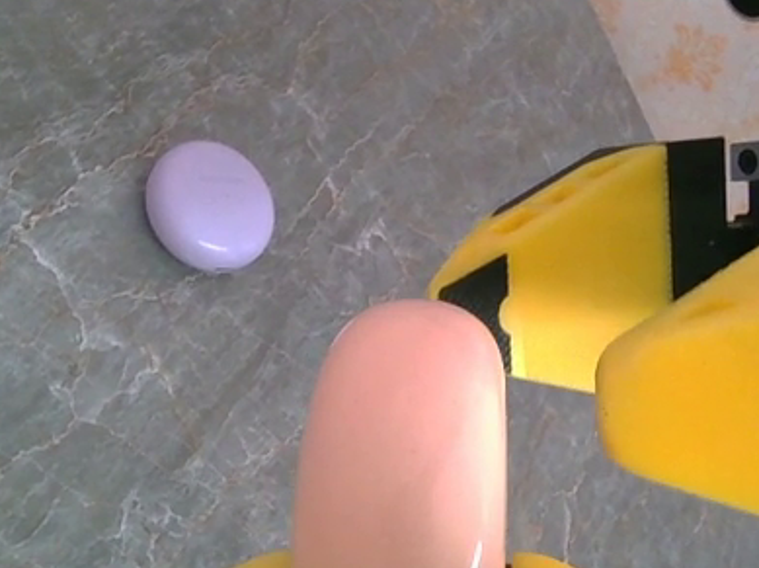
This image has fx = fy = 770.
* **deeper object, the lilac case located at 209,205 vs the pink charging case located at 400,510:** lilac case
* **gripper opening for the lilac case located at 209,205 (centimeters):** 5
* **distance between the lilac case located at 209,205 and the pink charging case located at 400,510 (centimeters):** 23
